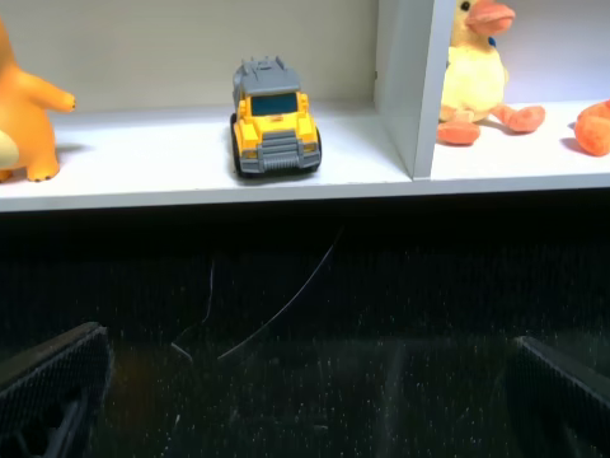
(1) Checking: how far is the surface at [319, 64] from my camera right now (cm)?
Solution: 43.7 cm
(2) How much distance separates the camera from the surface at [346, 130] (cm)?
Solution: 38.6 cm
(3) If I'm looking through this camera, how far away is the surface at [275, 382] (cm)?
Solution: 27.1 cm
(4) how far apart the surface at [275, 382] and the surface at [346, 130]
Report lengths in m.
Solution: 0.232 m
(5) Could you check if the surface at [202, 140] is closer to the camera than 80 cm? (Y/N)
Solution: Y
